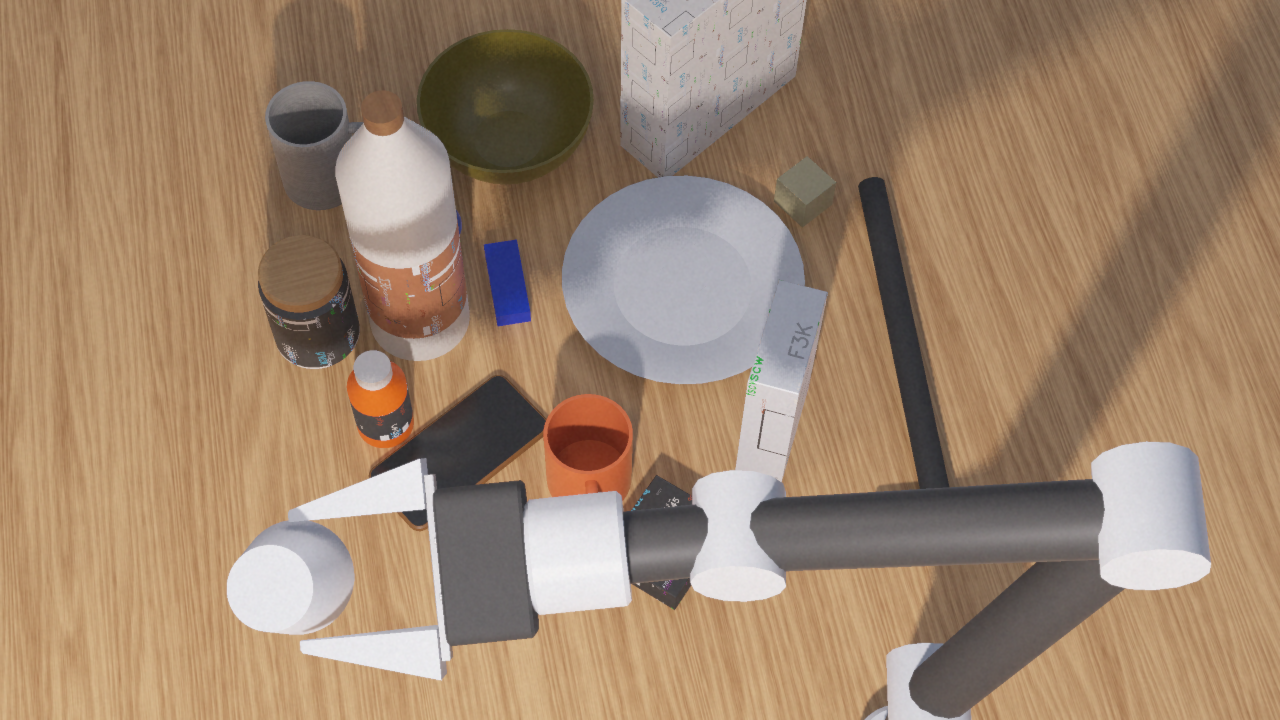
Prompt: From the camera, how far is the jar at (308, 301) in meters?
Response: 1.50m

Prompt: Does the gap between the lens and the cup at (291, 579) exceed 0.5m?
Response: yep

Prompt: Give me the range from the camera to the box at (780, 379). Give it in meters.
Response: 1.41m

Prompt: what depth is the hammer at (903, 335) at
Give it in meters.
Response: 1.59m

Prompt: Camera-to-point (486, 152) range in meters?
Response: 1.70m

